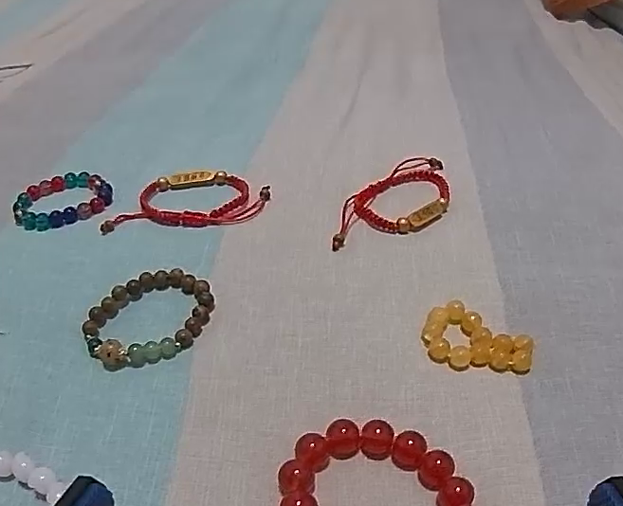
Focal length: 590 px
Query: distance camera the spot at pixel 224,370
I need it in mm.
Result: 253
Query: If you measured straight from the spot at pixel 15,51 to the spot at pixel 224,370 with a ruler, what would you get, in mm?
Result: 635
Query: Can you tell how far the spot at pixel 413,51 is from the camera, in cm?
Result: 61.2
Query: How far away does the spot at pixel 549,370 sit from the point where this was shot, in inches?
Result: 9.9
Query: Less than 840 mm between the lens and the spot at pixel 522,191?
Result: yep
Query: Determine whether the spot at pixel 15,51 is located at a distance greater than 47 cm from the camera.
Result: yep
